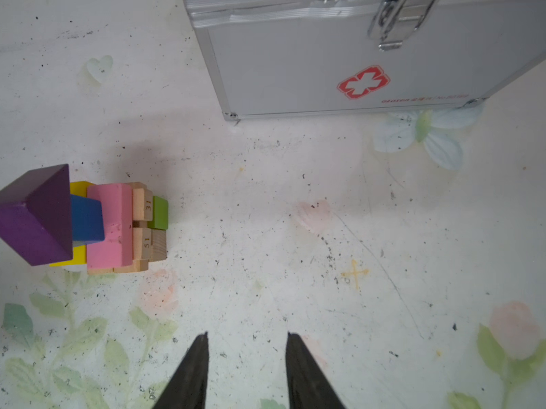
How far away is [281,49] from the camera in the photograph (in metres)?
0.165

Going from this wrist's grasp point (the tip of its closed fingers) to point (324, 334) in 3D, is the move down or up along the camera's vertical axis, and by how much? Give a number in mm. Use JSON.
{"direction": "down", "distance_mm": 62}

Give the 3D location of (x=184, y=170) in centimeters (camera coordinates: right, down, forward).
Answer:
(-9.8, -3.3, 24.2)

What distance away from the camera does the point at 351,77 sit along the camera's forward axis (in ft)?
0.650

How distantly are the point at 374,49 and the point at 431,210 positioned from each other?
0.151 metres

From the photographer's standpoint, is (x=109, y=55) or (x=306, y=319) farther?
(x=109, y=55)

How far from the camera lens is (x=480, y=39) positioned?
17.1 centimetres

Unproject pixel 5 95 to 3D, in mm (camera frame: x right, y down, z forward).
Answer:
(-329, -126, 252)

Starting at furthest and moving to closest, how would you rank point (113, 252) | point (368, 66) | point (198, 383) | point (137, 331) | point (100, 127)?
point (100, 127) > point (137, 331) > point (368, 66) > point (113, 252) > point (198, 383)

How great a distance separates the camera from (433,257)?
235mm

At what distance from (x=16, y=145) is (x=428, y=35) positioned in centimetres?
41.1

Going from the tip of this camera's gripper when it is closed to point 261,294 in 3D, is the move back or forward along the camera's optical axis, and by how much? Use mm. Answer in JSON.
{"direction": "forward", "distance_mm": 134}

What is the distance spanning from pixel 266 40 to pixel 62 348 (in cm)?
32.9

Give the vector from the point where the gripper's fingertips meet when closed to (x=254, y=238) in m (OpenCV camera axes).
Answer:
(-0.008, -0.021, 0.142)

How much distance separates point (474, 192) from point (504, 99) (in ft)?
0.304

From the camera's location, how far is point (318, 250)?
0.763 ft

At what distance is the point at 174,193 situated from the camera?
0.238 metres

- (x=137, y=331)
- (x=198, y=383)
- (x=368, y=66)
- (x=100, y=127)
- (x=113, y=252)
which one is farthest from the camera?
(x=100, y=127)

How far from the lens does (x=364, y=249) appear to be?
23.4cm

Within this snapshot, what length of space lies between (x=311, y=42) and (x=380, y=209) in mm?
154

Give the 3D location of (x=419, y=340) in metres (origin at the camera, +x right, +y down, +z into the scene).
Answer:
(0.134, 0.118, 0.223)

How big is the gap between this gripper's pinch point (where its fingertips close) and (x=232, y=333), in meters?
0.146

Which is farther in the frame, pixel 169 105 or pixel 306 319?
pixel 169 105

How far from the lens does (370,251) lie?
23.4 centimetres

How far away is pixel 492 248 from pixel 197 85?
333 mm

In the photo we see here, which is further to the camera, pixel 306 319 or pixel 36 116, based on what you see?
pixel 36 116

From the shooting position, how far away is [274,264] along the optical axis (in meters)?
0.229
